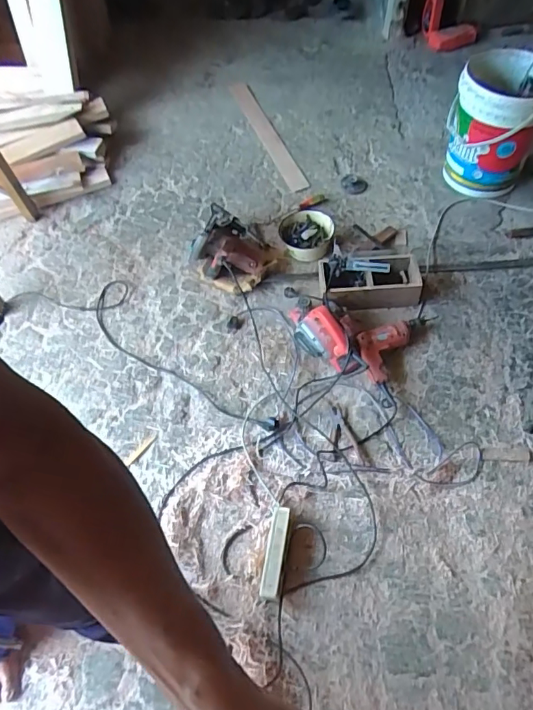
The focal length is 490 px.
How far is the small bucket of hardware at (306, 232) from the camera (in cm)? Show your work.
Edge pixels: (278, 233), (334, 233)
Physical size ~ 19.3 cm
Apparent size = 334 - 278 = 56 px
Depth = focal length * physical size / apparent size = 490 * 19.3 / 56 = 168.9 cm
